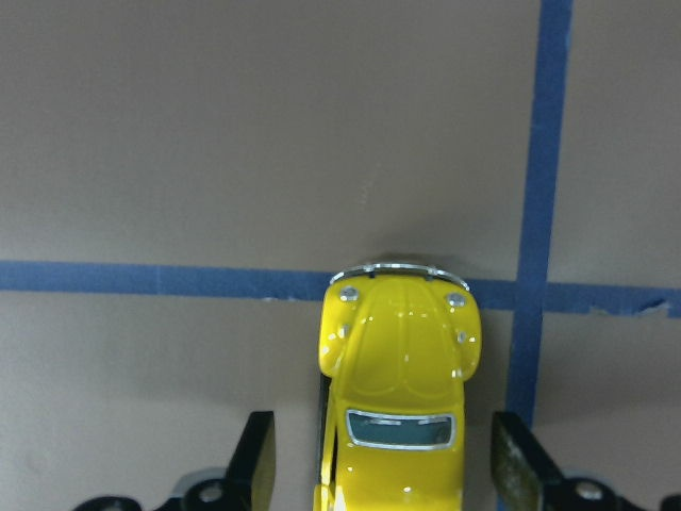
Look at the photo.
Answer this for the image: the paper-covered table located at x=214, y=128 closer to the camera than the yellow beetle car located at x=403, y=341? (Y/N) N
What is the distance between the camera and the spot at pixel x=368, y=67? (in millimetres) 153
Say the depth of the spot at pixel x=344, y=204. (in millimetres) 158
I need to know if the spot at pixel x=99, y=396 is closer than 70 mm to the camera. (Y/N) N
Tell me the distance from the camera to the spot at pixel x=6, y=444. (in millimetres) 166
